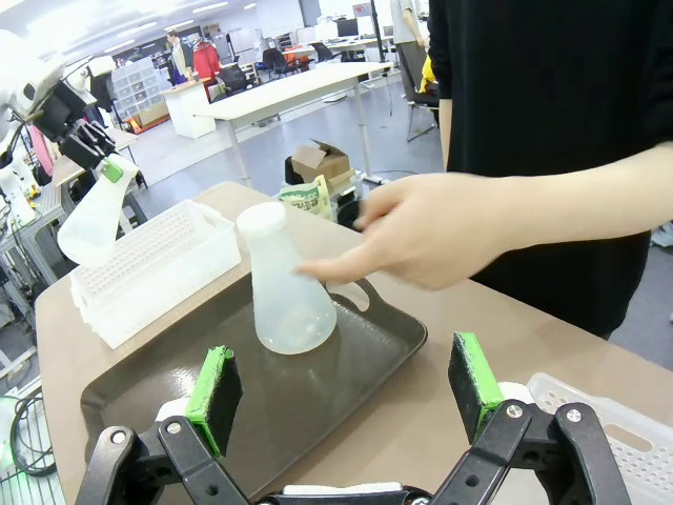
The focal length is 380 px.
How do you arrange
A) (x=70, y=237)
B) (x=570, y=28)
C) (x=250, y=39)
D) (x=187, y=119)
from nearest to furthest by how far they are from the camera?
(x=570, y=28)
(x=70, y=237)
(x=187, y=119)
(x=250, y=39)

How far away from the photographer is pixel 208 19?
4.977 m

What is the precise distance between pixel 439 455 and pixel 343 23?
6.968m

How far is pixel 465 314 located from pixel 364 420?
18.4 cm

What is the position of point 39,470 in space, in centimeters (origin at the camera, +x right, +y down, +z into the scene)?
(-144.1, 100.9, 122.0)

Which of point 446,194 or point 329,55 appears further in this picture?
point 329,55

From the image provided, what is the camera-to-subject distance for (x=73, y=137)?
0.406 metres

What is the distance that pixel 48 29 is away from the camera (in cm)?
343.8

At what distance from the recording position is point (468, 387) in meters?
0.107

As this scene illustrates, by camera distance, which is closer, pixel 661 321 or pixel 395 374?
pixel 395 374

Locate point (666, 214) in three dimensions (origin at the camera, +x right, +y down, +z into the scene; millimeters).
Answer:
(310, -45, 262)

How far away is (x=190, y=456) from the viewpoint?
0.077 m

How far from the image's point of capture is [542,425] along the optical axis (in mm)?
84

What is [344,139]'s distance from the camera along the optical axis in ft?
11.741

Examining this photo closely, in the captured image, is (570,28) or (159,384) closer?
(570,28)

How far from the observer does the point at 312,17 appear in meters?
5.643

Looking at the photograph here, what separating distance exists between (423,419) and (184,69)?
566.0 centimetres

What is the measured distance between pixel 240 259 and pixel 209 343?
18.4cm

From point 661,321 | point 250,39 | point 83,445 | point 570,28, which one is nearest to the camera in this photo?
point 570,28

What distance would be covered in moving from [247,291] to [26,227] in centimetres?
193.3

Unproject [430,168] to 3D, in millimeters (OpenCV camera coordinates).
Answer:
(689, -690, 2728)

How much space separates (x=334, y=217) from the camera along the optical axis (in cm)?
221.0

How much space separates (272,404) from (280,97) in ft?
5.911
